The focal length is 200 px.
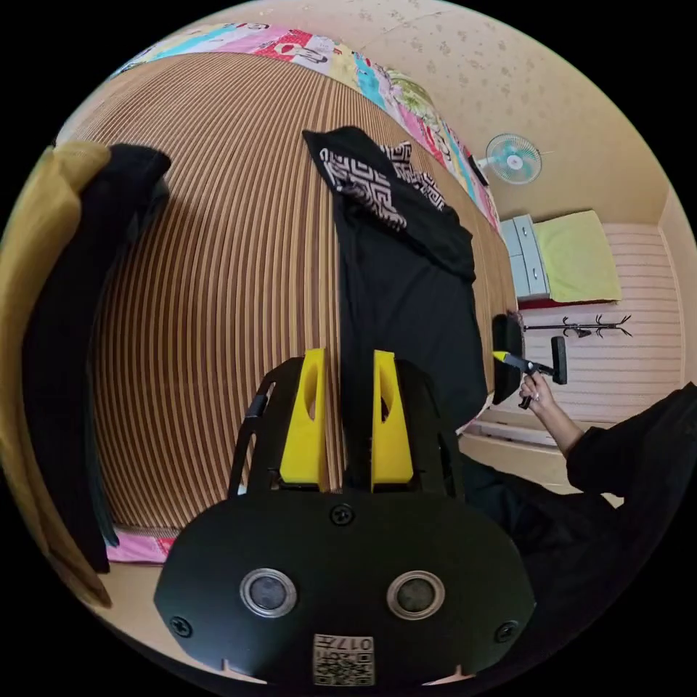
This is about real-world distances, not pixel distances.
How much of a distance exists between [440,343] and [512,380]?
2.056 ft

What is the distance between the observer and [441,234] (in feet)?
1.255

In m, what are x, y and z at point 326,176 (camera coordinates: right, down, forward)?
(-0.033, -0.222, 0.193)

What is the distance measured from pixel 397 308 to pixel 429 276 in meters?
0.131

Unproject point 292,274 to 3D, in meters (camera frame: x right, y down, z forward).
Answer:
(-0.058, -0.078, 0.184)

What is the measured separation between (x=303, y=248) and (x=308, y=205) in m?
0.060

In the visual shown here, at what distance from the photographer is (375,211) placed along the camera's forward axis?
0.232 metres

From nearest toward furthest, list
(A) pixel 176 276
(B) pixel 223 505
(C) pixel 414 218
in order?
(B) pixel 223 505, (A) pixel 176 276, (C) pixel 414 218

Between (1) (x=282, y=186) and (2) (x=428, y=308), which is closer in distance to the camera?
(1) (x=282, y=186)

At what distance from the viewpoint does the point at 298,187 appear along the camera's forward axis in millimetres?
180

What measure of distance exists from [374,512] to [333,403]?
16.4 centimetres

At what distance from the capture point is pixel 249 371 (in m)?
0.157

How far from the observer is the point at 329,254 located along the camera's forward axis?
0.208 metres

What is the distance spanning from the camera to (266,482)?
0.057 m

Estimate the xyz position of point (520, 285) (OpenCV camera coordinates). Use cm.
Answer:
(165.8, -68.7, 153.6)

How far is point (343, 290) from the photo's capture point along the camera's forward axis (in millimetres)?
210

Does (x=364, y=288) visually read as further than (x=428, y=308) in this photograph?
No

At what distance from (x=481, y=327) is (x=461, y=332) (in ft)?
0.668

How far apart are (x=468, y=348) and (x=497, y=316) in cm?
38.2

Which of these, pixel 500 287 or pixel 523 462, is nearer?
pixel 500 287

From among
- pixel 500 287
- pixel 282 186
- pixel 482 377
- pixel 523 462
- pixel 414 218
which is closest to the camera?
pixel 282 186

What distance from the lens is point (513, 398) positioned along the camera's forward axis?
84.12 inches

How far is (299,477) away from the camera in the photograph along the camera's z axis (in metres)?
0.060
